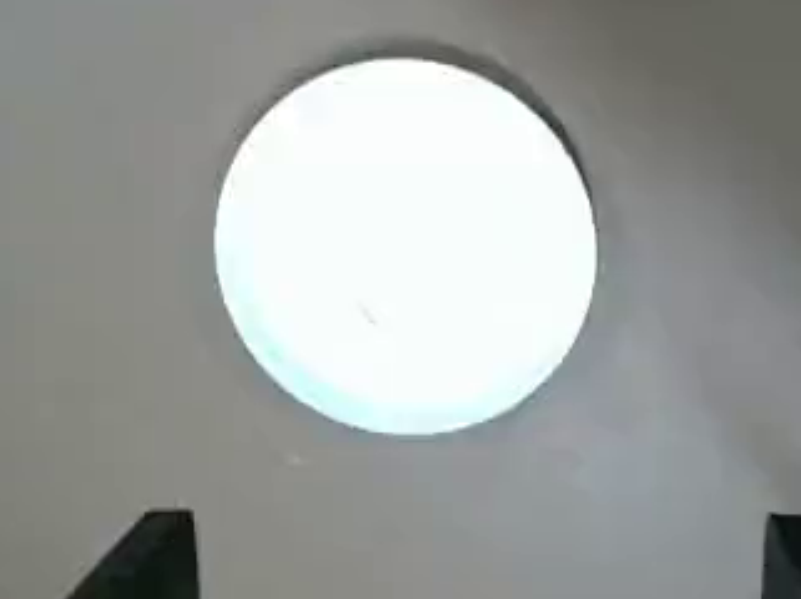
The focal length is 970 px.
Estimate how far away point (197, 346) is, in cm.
49.8
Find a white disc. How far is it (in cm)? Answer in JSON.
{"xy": [409, 242], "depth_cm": 48.1}
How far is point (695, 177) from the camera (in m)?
0.47
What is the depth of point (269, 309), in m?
0.48
